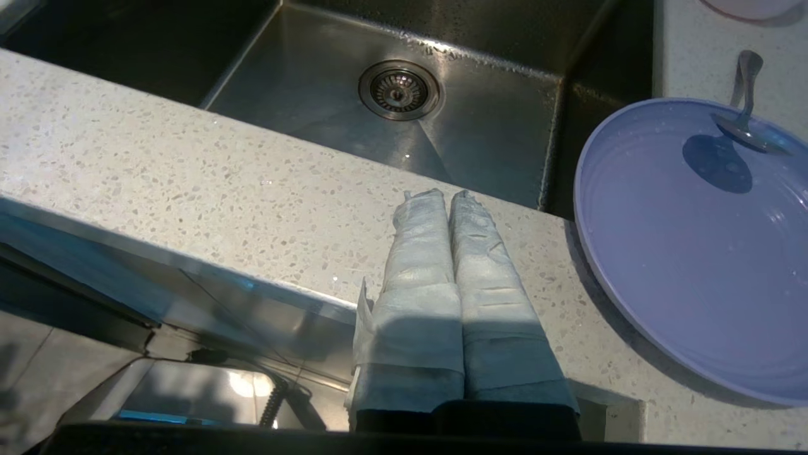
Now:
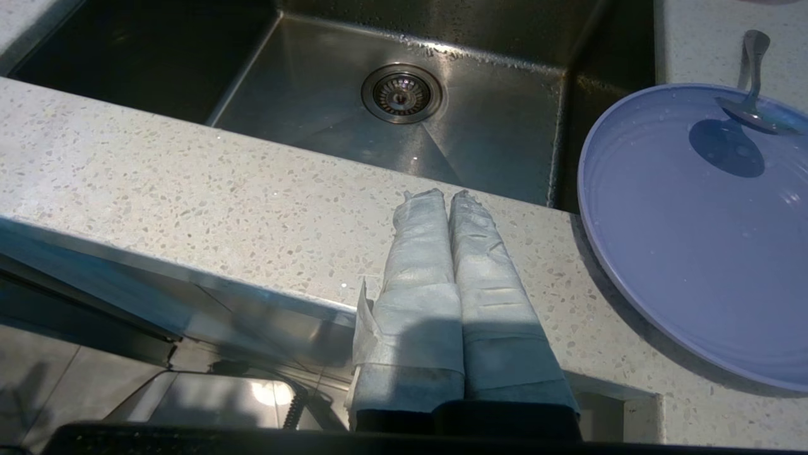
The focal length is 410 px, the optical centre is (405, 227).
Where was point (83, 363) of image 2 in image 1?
[55, 346]
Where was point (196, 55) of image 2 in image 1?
[192, 37]
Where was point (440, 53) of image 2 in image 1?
[440, 52]
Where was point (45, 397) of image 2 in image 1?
[14, 379]
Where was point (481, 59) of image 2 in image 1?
[480, 60]
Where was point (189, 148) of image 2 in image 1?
[183, 131]
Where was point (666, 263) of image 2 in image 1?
[655, 273]
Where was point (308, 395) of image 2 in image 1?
[287, 388]
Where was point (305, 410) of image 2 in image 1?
[284, 403]
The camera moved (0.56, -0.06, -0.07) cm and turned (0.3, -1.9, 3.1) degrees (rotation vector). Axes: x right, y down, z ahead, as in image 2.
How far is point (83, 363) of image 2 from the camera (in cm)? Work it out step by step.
In image 1: (55, 346)
Lens distortion: small
Without the rotation = (55, 346) rotated by (-0.3, 1.9, -3.1) degrees = (84, 363)
Shift in x = 84 - 83 = 1 px, too small to triangulate
Estimated depth: about 100.8 cm
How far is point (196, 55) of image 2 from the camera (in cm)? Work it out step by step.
In image 1: (192, 37)
Lens distortion: small
Without the rotation = (192, 37) rotated by (-0.3, 1.9, -3.1) degrees = (200, 54)
Shift in x = 200 - 196 = 4 px, too small to triangulate
Estimated depth: about 51.2 cm
